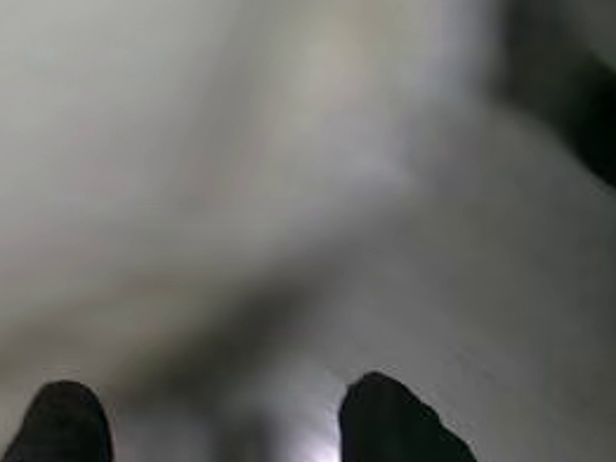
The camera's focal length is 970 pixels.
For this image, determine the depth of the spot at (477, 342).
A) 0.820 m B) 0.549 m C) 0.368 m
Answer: B
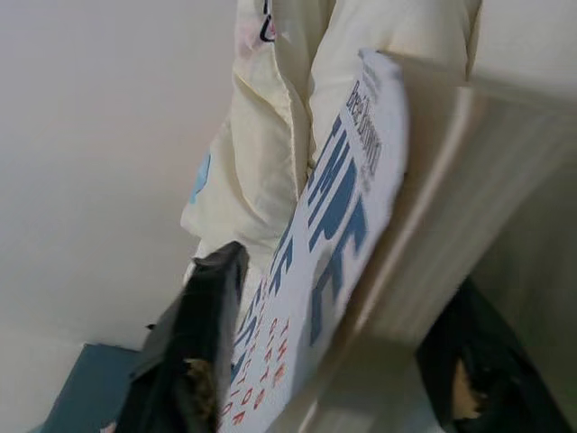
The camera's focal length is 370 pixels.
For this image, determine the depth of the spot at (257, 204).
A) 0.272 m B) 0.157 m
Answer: A
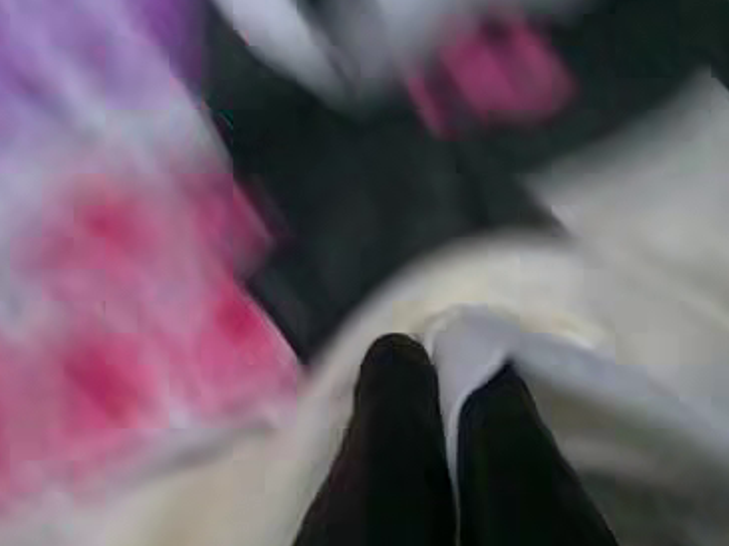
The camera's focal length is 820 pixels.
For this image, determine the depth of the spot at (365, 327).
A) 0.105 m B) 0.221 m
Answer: A
